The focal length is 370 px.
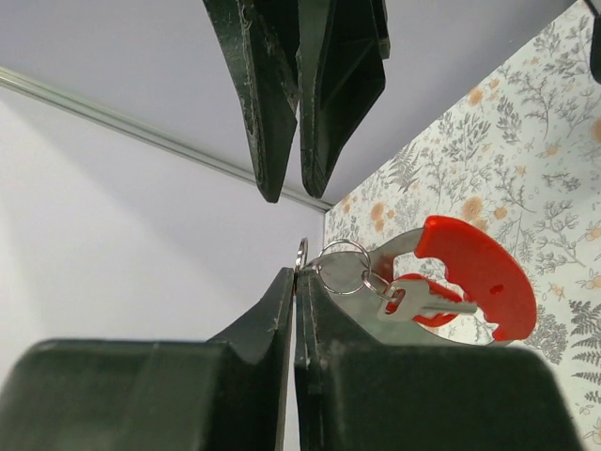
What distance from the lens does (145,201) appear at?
84.1 cm

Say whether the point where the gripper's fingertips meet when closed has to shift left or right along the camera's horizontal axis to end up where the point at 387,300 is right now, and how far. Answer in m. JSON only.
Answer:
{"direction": "right", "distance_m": 0.040}

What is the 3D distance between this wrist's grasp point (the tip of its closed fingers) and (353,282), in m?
0.025

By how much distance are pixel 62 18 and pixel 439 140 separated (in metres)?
0.764

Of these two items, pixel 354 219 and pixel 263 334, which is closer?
pixel 263 334

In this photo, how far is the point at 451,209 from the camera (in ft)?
2.070

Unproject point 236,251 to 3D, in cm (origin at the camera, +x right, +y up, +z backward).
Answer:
(-16.5, -5.2, -90.6)

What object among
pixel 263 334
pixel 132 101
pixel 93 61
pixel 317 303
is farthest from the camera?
pixel 132 101

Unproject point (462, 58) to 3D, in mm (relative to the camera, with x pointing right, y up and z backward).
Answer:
(304, 327, -689)

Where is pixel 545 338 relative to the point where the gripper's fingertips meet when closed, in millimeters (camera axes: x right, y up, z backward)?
(292, -110, -279)

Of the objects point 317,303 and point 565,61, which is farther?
point 565,61

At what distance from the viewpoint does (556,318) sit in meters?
0.425

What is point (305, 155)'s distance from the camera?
0.144 meters

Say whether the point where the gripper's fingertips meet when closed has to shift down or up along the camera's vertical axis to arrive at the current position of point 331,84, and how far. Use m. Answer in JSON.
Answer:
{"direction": "up", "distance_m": 0.080}

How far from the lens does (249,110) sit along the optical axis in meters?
0.150

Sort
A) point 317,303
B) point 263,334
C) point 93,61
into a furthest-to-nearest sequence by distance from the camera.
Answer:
point 93,61
point 317,303
point 263,334

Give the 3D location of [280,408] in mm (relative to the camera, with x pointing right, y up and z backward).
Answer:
(-4, -29, -58)

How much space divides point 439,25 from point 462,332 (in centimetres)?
52.5

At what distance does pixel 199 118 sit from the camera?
86.7 cm

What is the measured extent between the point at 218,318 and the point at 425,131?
60.4cm

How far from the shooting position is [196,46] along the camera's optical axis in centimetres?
71.2

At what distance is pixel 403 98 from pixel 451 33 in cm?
15.3

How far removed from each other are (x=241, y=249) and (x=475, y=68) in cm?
64.2

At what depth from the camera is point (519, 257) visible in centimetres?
48.9

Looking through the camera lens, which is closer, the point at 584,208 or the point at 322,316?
the point at 322,316

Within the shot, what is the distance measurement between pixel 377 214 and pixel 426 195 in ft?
0.484

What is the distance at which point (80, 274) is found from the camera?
70.9cm
